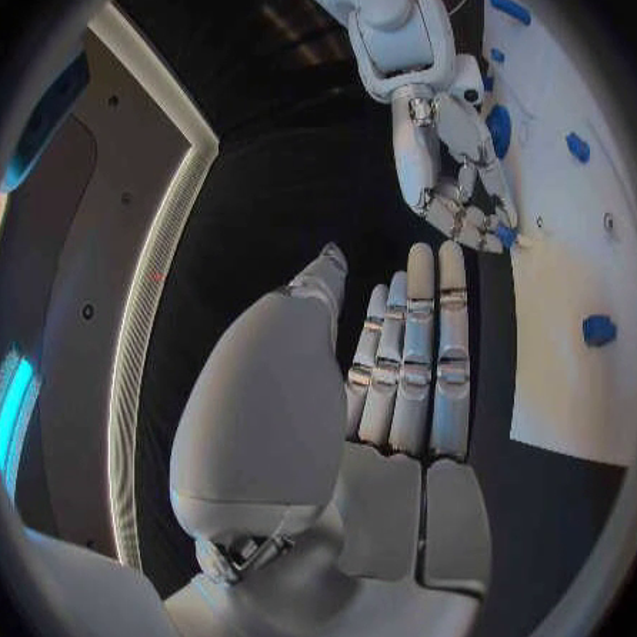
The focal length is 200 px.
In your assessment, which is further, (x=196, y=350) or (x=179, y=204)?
(x=179, y=204)

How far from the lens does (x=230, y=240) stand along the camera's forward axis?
0.795m

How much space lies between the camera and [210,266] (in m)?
0.796

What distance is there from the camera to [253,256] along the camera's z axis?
714 mm

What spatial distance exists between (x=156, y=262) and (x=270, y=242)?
2.678 ft

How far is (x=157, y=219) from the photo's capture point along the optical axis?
0.891m

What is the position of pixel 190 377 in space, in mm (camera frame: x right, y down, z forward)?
(-520, 189, 668)

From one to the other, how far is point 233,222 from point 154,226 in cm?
60.2

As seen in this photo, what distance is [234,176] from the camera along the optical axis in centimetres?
97.5

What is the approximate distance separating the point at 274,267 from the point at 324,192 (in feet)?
1.025

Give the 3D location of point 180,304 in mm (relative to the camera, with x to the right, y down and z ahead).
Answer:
(-681, -59, 811)

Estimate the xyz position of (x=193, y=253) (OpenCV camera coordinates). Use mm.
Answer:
(-671, -285, 890)

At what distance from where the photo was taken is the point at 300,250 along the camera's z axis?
646 mm

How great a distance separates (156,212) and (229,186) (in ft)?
1.639

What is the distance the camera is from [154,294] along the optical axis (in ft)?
2.948

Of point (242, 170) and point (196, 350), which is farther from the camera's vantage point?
point (242, 170)

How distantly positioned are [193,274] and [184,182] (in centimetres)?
67.7

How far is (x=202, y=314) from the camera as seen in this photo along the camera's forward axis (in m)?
0.729

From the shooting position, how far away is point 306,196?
71.8cm

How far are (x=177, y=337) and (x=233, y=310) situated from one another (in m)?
0.364
